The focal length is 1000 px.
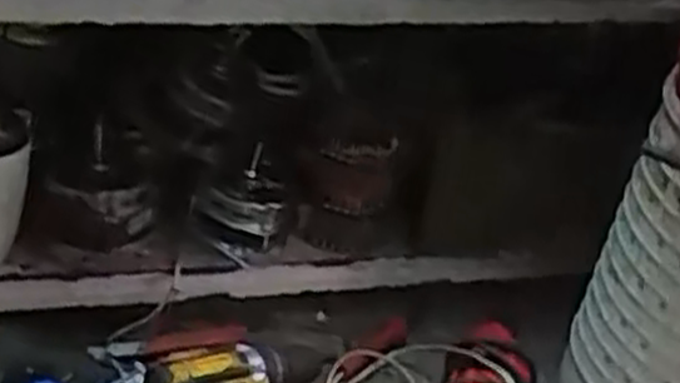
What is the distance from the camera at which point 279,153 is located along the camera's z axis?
1.109 meters

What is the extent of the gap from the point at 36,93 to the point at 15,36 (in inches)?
2.70

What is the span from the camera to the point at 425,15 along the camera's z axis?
993 millimetres

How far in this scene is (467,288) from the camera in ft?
4.065

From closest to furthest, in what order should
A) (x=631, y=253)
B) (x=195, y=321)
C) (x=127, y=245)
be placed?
(x=631, y=253) → (x=127, y=245) → (x=195, y=321)

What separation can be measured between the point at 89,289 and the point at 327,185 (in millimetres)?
296

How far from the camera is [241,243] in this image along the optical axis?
3.645 feet

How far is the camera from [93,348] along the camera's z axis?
1.071m

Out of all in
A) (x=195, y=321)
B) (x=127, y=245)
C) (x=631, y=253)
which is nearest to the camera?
(x=631, y=253)

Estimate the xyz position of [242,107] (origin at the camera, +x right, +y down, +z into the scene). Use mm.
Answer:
(-107, -92, 1091)

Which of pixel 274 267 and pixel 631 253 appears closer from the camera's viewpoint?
pixel 631 253

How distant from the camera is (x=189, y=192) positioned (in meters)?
1.104

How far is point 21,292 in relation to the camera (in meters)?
1.076

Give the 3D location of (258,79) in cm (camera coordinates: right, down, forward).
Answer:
(-10.0, -13.7, 122.3)

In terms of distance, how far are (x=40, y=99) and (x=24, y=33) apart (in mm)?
78

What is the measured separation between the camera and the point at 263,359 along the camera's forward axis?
1.020 m

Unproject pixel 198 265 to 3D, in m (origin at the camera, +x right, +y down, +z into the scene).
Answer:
(-0.166, 0.087, 1.162)

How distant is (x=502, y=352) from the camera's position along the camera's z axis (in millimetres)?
1056

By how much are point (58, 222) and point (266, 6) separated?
328 mm

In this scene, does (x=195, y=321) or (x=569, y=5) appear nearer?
(x=569, y=5)

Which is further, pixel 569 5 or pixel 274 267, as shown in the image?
pixel 274 267

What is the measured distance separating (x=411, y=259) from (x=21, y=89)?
49.7 centimetres

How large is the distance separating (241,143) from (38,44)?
276mm
